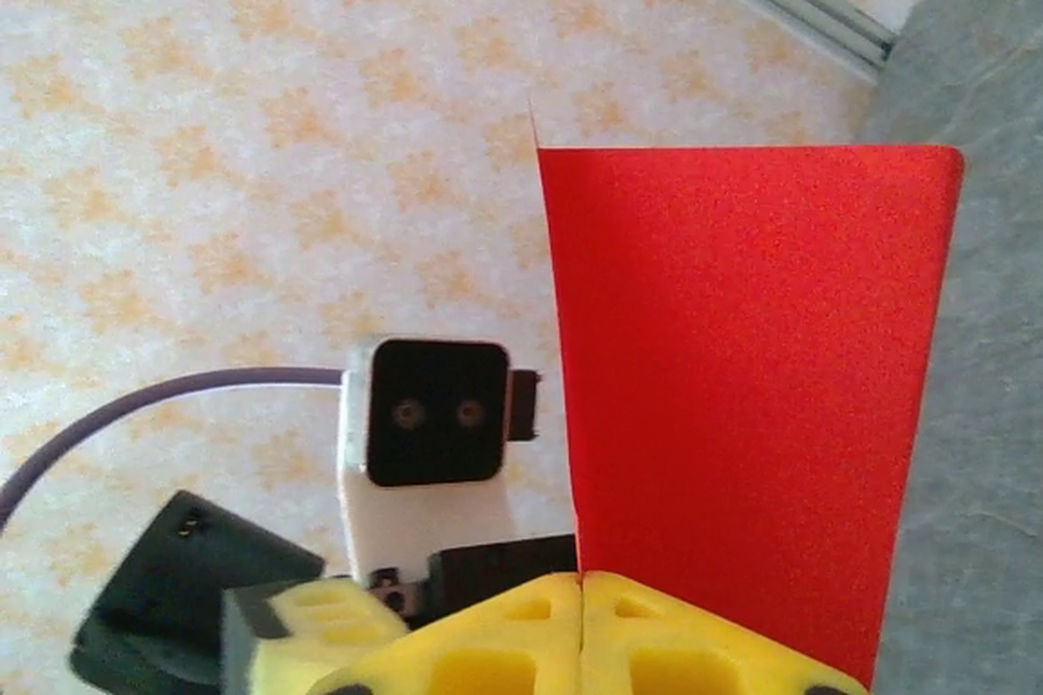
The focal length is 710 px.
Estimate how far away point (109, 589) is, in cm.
21.8
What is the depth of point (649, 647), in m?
0.07
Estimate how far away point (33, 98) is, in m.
0.59
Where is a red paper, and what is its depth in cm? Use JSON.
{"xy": [746, 292], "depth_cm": 10.0}
